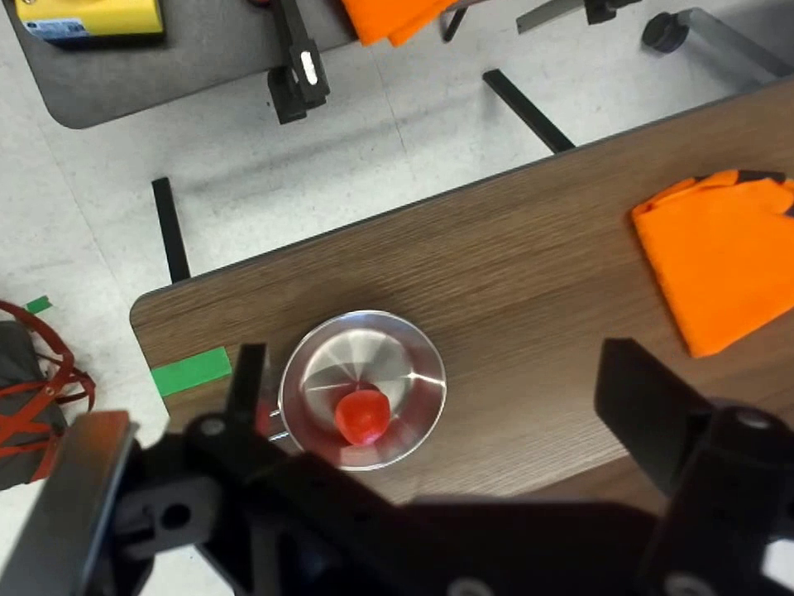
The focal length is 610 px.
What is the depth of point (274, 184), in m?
1.155
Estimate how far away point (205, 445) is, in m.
0.109
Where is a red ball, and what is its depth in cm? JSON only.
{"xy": [362, 410], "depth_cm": 51.1}
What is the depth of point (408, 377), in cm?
52.0
